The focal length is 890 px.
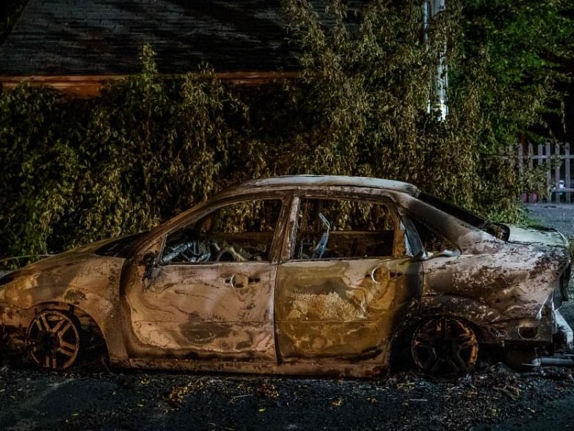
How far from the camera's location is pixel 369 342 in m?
6.03

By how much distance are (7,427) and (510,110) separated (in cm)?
794

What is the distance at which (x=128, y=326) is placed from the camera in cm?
625

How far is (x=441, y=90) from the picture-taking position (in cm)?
1151

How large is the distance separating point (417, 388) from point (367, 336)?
1.58 ft

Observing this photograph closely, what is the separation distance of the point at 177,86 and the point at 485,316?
21.3 feet

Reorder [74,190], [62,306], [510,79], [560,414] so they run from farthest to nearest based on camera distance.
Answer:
[510,79]
[74,190]
[62,306]
[560,414]

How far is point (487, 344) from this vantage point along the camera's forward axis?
6.09 metres

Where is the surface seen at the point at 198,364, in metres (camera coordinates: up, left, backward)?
(-1.03, 0.62, -6.20)

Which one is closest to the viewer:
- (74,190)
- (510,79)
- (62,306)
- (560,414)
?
(560,414)

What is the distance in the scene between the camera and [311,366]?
6089 mm

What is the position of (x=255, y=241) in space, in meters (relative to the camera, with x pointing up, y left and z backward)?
(-0.23, 0.27, -7.68)

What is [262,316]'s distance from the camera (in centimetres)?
606

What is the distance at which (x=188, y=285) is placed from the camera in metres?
6.17

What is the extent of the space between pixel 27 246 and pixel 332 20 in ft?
20.5

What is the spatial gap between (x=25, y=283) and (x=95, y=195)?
15.3ft

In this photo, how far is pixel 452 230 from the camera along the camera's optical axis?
6.18 meters

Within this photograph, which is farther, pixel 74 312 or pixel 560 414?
pixel 74 312

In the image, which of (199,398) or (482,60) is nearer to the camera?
(199,398)

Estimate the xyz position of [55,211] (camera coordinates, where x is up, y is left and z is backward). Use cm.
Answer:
(5, 284, -1095)

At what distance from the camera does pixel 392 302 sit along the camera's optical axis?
6021mm

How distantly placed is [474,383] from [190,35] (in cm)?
994

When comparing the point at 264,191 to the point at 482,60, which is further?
the point at 482,60
